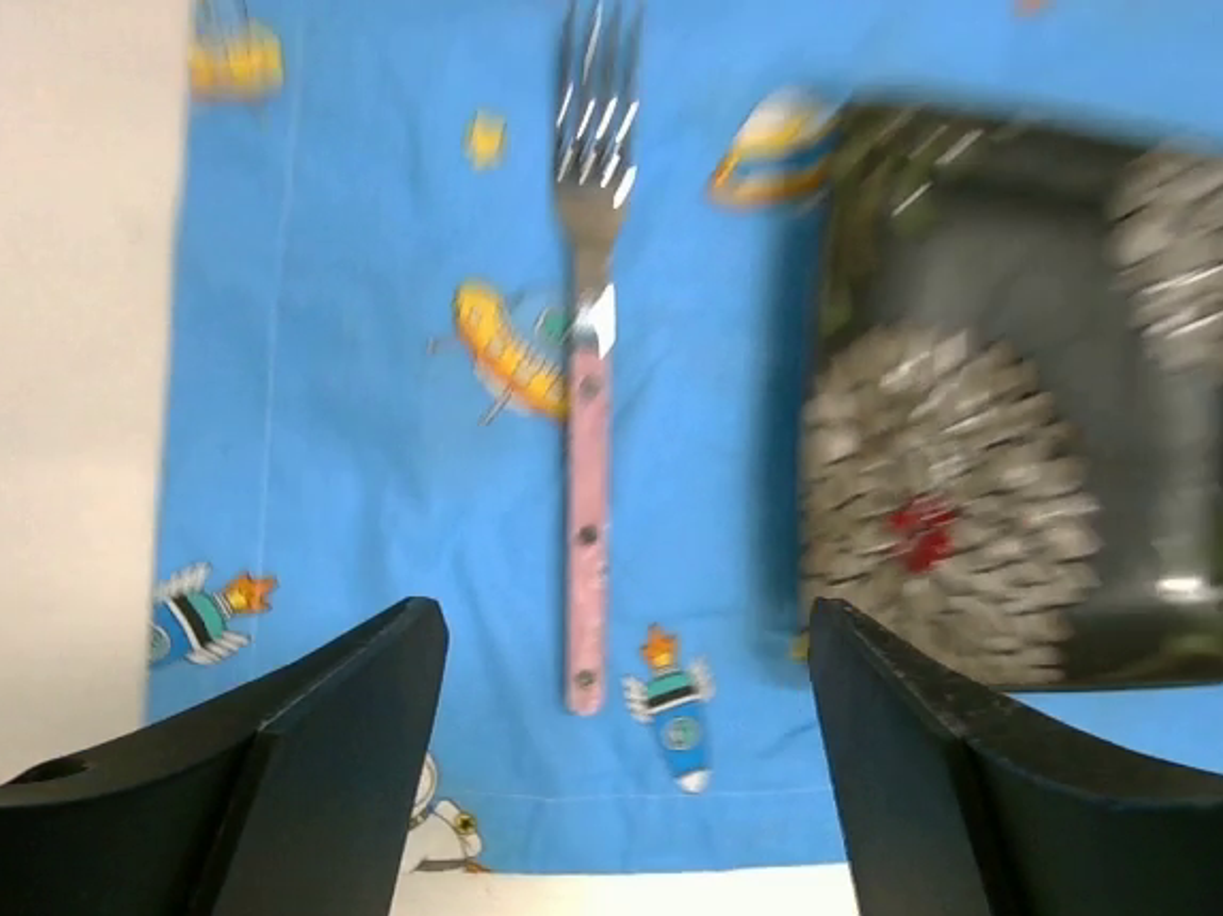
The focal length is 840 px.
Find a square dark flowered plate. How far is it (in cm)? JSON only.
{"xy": [1042, 399], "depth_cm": 29.6}
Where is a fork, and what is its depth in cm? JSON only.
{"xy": [597, 69], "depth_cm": 25.7}
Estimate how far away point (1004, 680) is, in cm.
28.5
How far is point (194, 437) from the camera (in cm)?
23.8
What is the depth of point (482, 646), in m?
0.26
